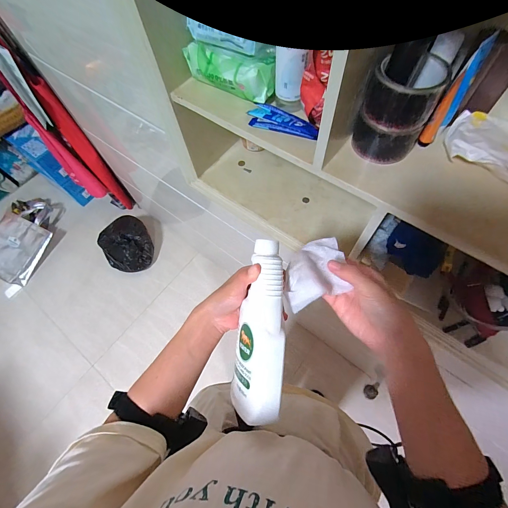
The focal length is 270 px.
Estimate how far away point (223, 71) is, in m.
0.47
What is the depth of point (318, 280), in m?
0.32
